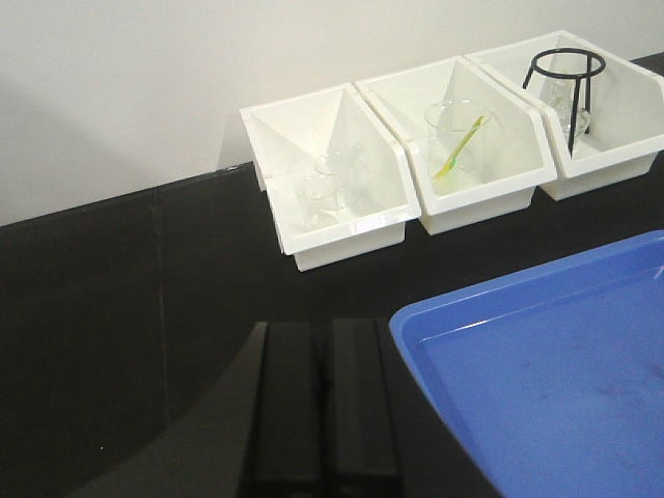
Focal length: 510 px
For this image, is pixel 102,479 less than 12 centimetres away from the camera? Yep.
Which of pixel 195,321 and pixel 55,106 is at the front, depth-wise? Pixel 195,321.
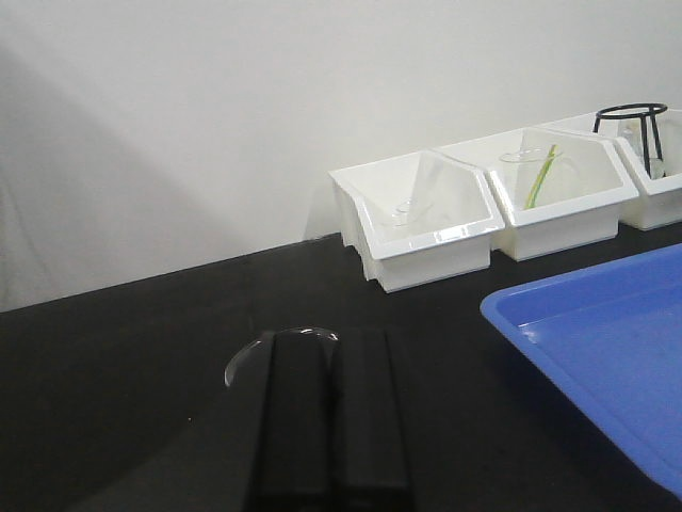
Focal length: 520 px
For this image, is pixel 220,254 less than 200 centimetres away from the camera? Yep.
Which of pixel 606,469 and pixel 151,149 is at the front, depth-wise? Pixel 606,469.
